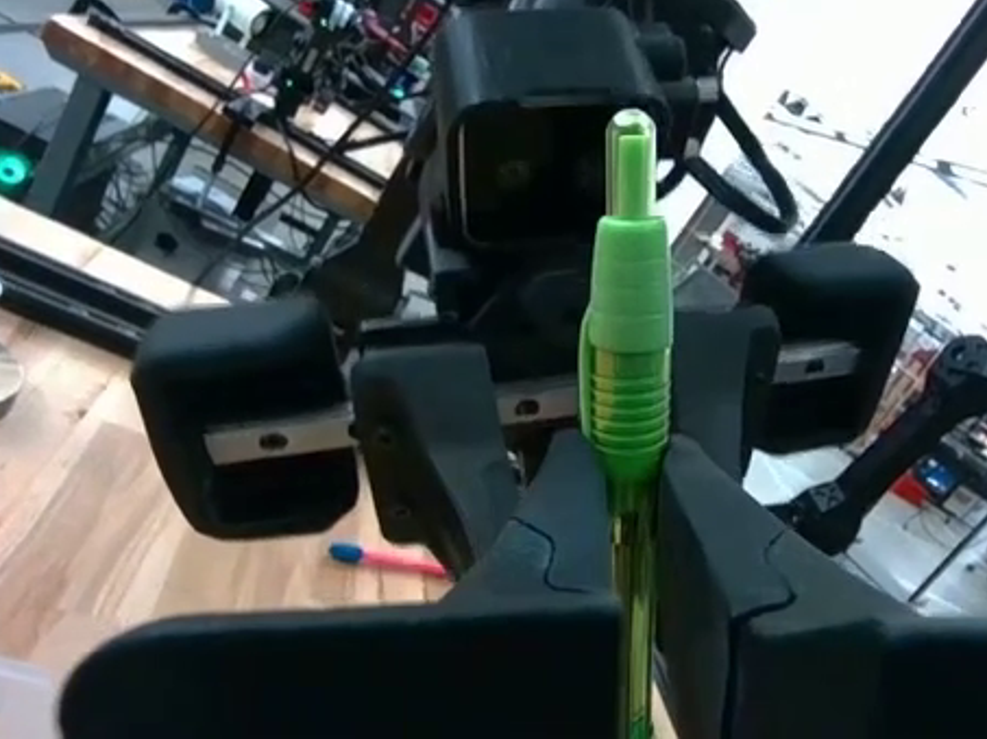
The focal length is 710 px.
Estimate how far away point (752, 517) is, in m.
0.077
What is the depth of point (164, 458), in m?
0.164
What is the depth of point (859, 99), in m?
4.370
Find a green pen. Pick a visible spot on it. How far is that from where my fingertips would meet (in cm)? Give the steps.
Where the fingertips would meet: at (647, 476), depth ≈ 11.0 cm
Green pen: at (628, 328), depth ≈ 9.3 cm
Ahead = object depth − fingertip depth = 9.3 − 11.0 = -1.7 cm
Right of the fingertips ≈ -0.4 cm
Down from the fingertips ≈ -2.2 cm
Straight-line distance = √(ahead² + right² + down²) = √((-1.7)² + (-0.4)² + (-2.2)²) = 2.8 cm
